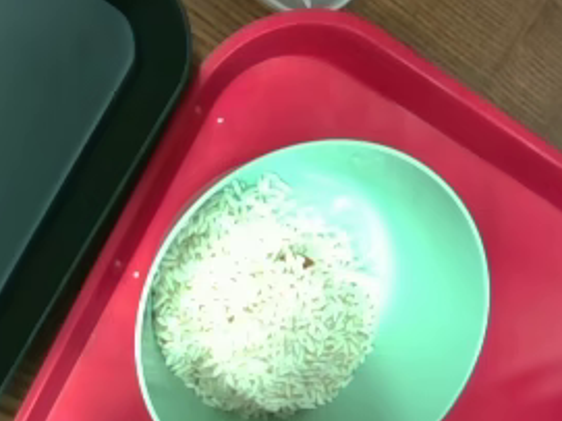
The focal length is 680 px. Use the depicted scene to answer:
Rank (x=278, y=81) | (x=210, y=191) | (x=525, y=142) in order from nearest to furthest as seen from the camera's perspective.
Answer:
(x=210, y=191), (x=278, y=81), (x=525, y=142)

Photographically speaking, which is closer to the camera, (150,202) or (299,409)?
(150,202)

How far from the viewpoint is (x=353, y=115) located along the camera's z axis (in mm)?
250

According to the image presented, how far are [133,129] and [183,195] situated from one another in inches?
1.50

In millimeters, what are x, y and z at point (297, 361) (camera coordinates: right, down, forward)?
(6, 56, 248)

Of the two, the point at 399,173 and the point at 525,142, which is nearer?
the point at 399,173

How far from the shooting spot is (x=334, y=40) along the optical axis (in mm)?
232

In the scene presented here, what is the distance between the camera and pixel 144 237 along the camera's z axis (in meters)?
0.233

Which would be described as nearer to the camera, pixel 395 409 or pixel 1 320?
pixel 1 320

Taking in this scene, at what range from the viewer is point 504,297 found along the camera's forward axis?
293mm

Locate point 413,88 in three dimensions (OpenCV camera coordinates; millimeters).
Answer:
(46, -43, 247)

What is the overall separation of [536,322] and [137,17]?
211 mm

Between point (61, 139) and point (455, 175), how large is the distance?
0.150 m

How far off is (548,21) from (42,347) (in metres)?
0.226

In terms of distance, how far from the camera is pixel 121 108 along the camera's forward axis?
0.712ft

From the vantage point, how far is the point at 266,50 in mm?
228

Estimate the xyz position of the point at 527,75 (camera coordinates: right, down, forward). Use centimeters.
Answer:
(9.5, -5.2, 27.5)

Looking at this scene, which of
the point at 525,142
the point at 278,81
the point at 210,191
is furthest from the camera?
the point at 525,142

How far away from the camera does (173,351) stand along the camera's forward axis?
230 millimetres

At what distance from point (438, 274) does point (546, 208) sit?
0.251 ft

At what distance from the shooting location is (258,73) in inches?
9.24

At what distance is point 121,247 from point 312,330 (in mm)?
76

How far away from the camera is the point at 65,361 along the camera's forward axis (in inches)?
8.94
